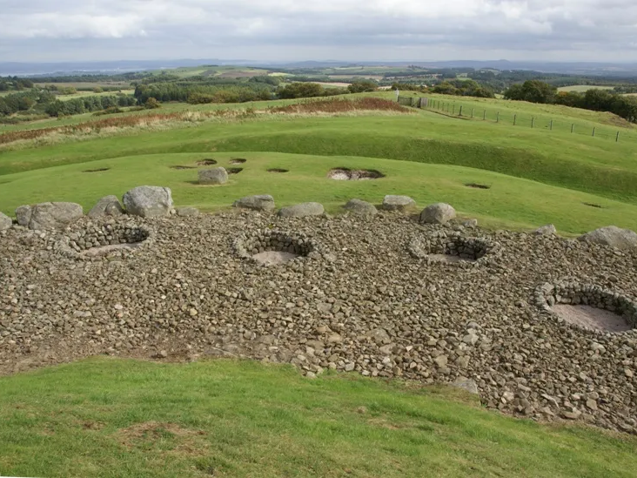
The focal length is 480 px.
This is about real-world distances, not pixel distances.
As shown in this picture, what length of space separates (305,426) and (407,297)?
8.30m

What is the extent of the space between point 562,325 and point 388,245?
755 cm

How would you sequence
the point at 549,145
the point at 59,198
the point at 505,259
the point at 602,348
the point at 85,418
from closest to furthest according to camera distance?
the point at 85,418 → the point at 602,348 → the point at 505,259 → the point at 59,198 → the point at 549,145

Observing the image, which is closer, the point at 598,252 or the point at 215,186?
the point at 598,252

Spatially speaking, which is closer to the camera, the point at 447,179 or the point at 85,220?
the point at 85,220

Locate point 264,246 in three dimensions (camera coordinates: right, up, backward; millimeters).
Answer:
(-2440, -351, -21393)

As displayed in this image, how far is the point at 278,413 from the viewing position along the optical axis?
9.82 meters

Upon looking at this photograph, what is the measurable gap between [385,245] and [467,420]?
1063 cm

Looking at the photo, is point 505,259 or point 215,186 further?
point 215,186

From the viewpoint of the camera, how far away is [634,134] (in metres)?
57.1

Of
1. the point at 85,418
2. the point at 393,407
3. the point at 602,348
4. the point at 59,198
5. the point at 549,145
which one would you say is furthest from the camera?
the point at 549,145

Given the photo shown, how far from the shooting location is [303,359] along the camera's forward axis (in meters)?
13.5

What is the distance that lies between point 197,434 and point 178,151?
36.2 metres

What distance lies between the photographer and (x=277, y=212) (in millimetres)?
23786

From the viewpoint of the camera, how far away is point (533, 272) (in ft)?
61.2

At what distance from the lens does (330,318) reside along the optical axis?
15338 mm

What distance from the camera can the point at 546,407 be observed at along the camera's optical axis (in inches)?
475

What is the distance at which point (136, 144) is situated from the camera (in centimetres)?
4409

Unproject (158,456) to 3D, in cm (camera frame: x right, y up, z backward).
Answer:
(-248, -338, -741)

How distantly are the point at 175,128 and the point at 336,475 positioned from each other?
4832 cm

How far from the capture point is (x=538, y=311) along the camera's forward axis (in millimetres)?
16073

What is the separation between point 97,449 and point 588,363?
41.9 ft

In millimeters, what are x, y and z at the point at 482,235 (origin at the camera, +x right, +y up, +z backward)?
(7367, 157, -21494)
